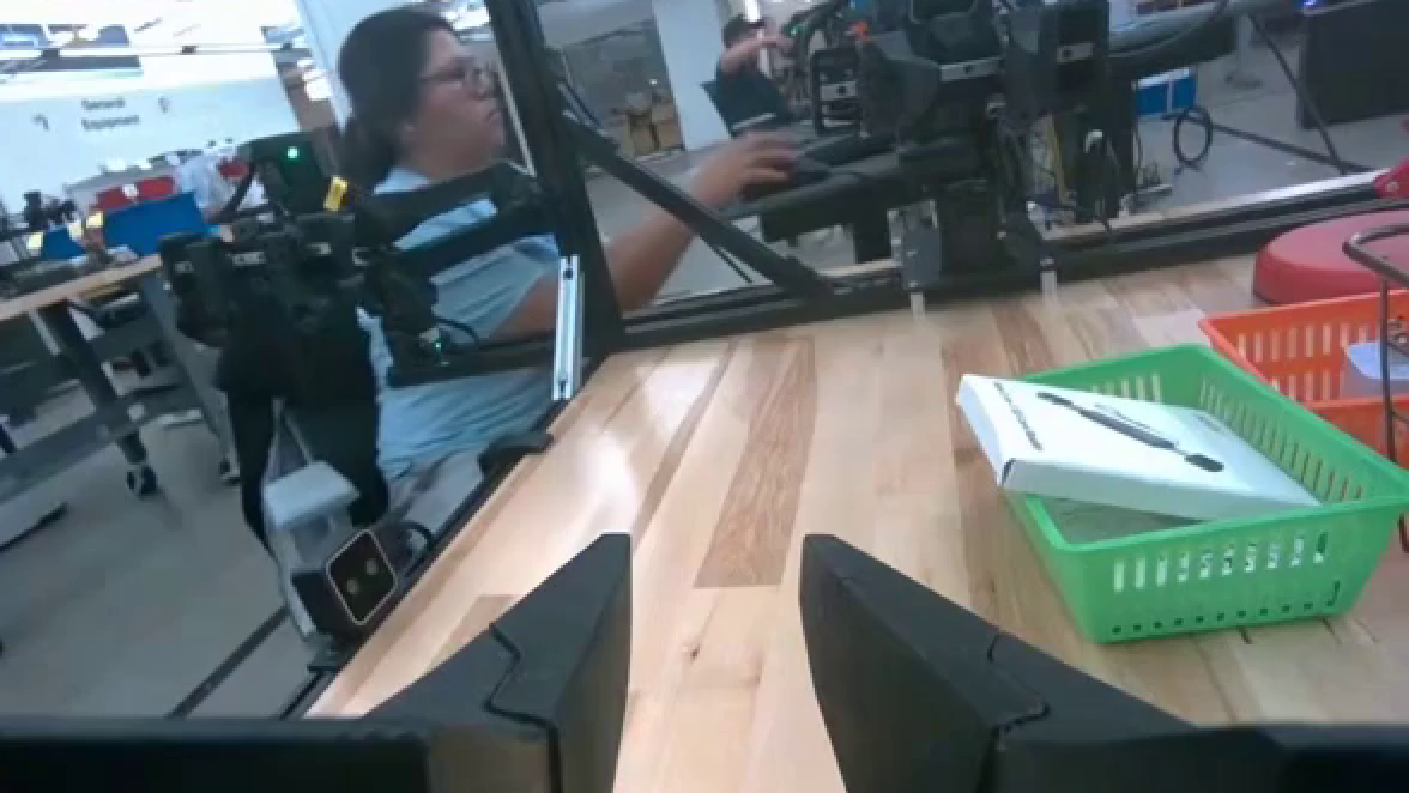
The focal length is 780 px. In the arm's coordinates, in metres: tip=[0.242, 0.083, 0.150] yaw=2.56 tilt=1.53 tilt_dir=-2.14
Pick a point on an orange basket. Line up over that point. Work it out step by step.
Orange basket: pixel (1283, 341)
Spot straight below the gripper: below the image
Offset right in the image ≈ 0.297 m
Offset up in the image ≈ 0.291 m
Image right, in the arm's axes = (cos(yaw), sin(yaw)) = (cos(2.56), sin(2.56)) = (-0.836, 0.549)
Image up, in the arm's axes = (-sin(yaw), cos(yaw)) = (-0.549, -0.836)
Move = offset right × image right + offset up × image up = 0.297 × (-0.836, 0.549) + 0.291 × (-0.549, -0.836) = (-0.408, -0.080) m
Target = tip + move = (0.242, 0.083) + (-0.408, -0.080) = (-0.166, 0.003) m
Distance to move = √((-0.408)² + (-0.080)²) = 0.416 m
Lined up before the move (within 0.02 m)? 0.416 ≥ 0.02, so no
